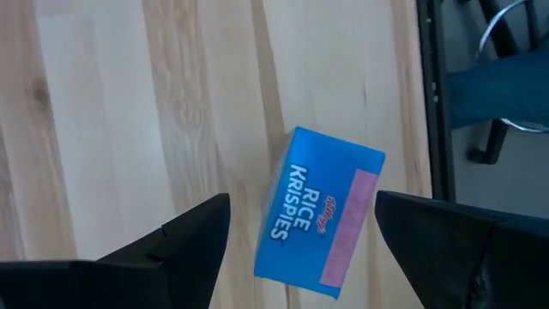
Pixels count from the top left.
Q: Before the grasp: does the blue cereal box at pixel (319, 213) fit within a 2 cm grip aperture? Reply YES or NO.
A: NO
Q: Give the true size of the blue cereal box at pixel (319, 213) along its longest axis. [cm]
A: approx. 7.4 cm
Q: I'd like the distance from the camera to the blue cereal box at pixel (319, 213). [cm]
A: approx. 13.0 cm
